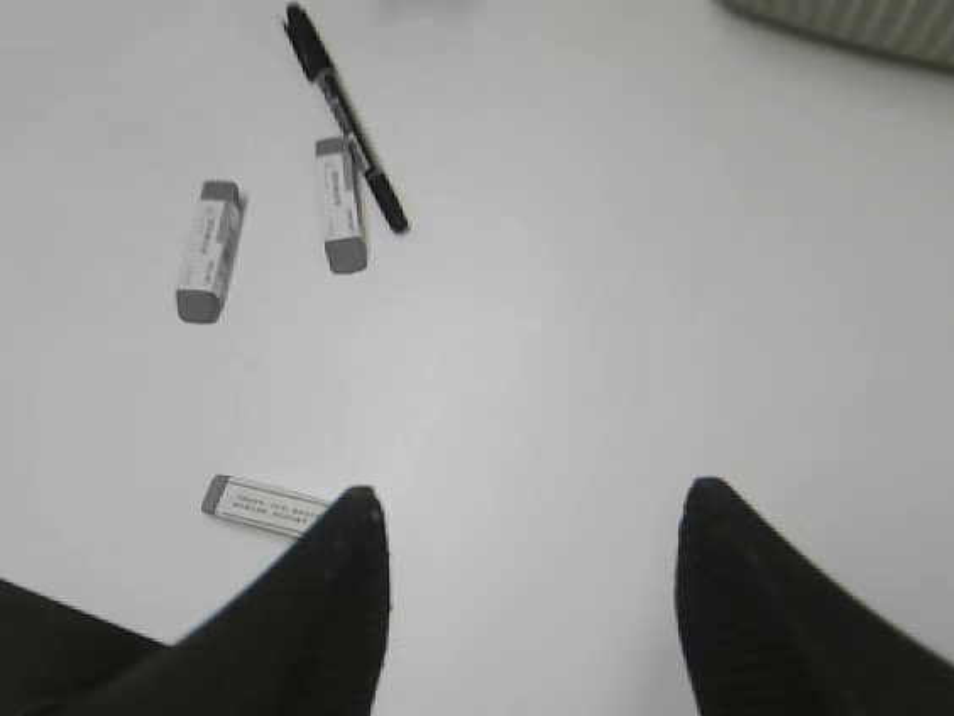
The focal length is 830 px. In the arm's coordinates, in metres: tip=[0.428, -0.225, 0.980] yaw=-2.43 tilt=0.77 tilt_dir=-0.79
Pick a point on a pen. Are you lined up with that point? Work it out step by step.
Pen: at (317, 66)
Where the gripper would land, going straight down: (565, 622)
Offset right in the picture ≈ -0.112 m
Offset up in the picture ≈ 0.253 m
Picture right, in the arm's axes = (cos(yaw), sin(yaw)) = (cos(-2.43), sin(-2.43)) = (-0.757, -0.653)
Picture up, in the arm's axes = (-sin(yaw), cos(yaw)) = (0.653, -0.757)
Move = offset right × picture right + offset up × picture up = -0.112 × (-0.757, -0.653) + 0.253 × (0.653, -0.757) = (0.250, -0.118) m
Target = tip + move = (0.428, -0.225) + (0.250, -0.118) = (0.678, -0.343) m
Length of the move = √(0.250² + (-0.118)²) = 0.276 m
Lined up (within 0.02 m)? 0.276 ≥ 0.02, so no
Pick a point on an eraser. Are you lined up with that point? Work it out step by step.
Eraser: at (215, 229)
Where the gripper would land, going straight down: (565, 622)
Offset right in the picture ≈ -0.145 m
Offset up in the picture ≈ 0.162 m
Picture right, in the arm's axes = (cos(yaw), sin(yaw)) = (cos(-2.43), sin(-2.43)) = (-0.757, -0.653)
Picture up, in the arm's axes = (-sin(yaw), cos(yaw)) = (0.653, -0.757)
Move = offset right × picture right + offset up × picture up = -0.145 × (-0.757, -0.653) + 0.162 × (0.653, -0.757) = (0.216, -0.028) m
Target = tip + move = (0.428, -0.225) + (0.216, -0.028) = (0.644, -0.253) m
Length of the move = √(0.216² + (-0.028)²) = 0.218 m
Lined up (within 0.02 m)? 0.218 ≥ 0.02, so no
